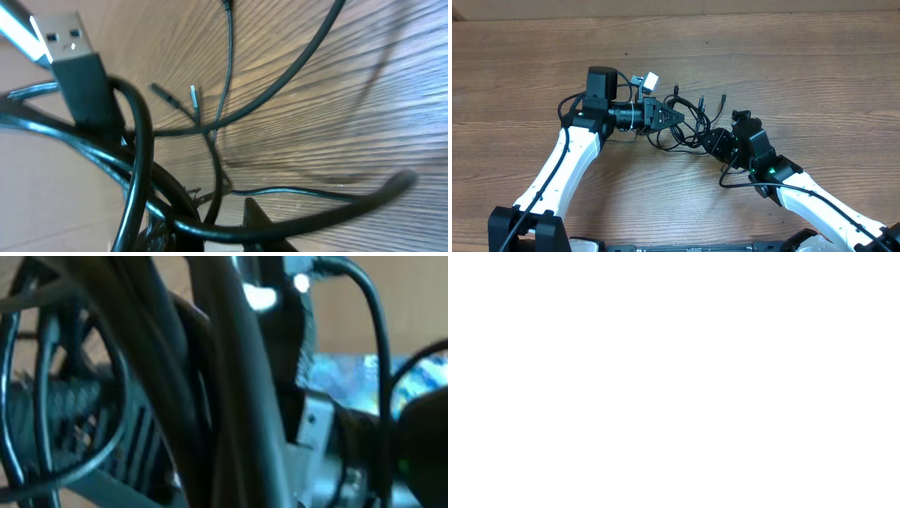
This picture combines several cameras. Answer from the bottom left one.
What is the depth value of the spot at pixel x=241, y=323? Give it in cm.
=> 7.5
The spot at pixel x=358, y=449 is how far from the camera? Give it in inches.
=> 9.1
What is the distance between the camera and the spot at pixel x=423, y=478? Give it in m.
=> 0.219
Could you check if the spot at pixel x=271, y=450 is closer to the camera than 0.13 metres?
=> Yes.
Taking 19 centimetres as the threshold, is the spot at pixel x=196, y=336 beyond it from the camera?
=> No.
